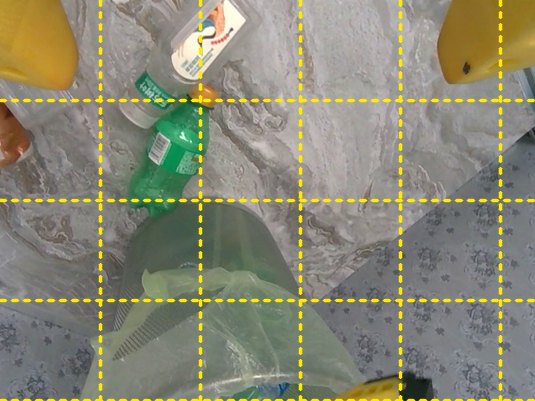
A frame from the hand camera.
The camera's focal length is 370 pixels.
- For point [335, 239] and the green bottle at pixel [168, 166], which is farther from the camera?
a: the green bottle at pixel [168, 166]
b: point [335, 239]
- b
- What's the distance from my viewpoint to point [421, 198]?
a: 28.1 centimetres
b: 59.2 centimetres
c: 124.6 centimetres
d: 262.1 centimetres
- b
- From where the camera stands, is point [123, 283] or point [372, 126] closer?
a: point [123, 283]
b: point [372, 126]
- a
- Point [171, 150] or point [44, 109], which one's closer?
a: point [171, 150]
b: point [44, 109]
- b
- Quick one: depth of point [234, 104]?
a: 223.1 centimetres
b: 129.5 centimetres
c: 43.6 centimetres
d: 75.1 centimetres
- c
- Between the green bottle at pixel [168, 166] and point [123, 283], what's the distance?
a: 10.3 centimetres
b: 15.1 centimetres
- b
